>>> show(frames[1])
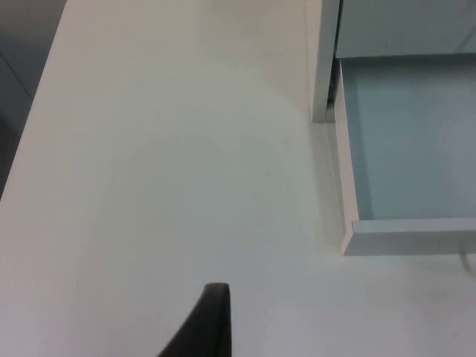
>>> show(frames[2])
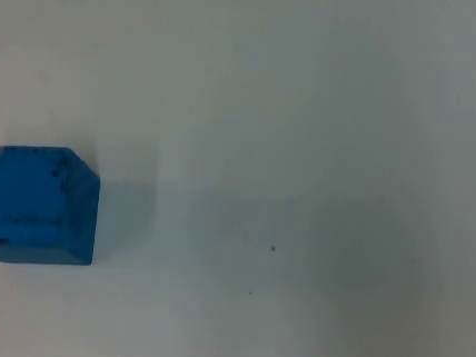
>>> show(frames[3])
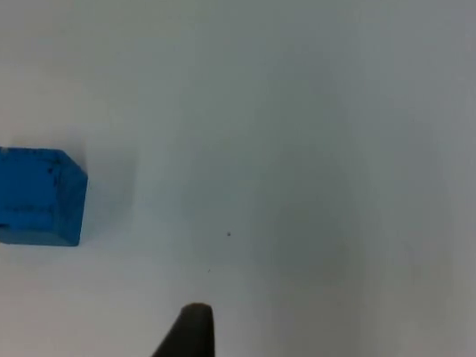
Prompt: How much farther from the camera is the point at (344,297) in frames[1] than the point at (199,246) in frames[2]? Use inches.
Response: 2.4 in

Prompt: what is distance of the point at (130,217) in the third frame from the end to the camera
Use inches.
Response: 19.3 in

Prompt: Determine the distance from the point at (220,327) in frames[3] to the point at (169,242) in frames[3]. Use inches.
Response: 2.5 in

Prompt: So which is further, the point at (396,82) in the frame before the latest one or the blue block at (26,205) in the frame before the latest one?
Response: the point at (396,82) in the frame before the latest one

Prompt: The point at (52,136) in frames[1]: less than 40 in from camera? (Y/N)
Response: Y

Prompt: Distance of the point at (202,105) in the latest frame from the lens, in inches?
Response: 15.2 in

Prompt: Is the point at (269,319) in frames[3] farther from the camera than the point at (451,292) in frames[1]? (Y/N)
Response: N

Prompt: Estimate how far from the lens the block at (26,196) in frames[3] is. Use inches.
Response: 12.4 in

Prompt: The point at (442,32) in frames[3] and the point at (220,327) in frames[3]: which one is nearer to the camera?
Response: the point at (220,327) in frames[3]

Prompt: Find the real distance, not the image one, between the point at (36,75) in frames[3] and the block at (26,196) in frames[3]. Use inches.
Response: 4.8 in

